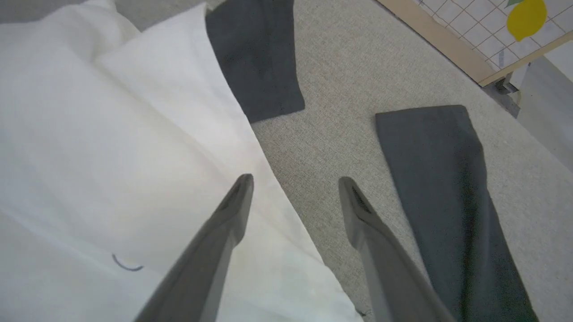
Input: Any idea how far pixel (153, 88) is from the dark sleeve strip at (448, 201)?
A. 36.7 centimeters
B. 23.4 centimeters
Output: B. 23.4 centimeters
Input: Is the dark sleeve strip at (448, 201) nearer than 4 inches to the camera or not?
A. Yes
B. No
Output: B. No
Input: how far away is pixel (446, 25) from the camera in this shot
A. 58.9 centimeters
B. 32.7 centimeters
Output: A. 58.9 centimeters
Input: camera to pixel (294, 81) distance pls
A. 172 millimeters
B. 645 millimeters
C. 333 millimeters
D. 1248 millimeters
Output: A. 172 millimeters
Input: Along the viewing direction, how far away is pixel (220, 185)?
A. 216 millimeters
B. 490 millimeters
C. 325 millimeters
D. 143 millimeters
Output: D. 143 millimeters
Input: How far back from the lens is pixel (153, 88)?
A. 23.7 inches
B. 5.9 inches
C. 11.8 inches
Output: B. 5.9 inches
